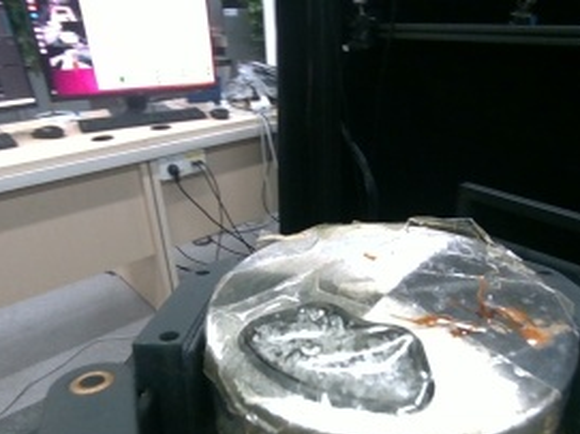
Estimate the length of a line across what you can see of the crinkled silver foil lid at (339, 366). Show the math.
Real size ≈ 5.7 cm
Opposite edges: (206, 366), (574, 366)
Size in the image = 574 - 206 = 368 px
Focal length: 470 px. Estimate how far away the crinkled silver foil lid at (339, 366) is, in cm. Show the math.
Depth = focal length × real size / size in the image = 470 × 5.7 / 368 = 7.3 cm
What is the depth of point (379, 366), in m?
0.069
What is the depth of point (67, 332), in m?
1.758
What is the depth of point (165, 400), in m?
0.075
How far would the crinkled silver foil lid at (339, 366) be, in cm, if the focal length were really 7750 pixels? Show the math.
Depth = focal length × real size / size in the image = 7750 × 5.7 / 368 = 120.0 cm
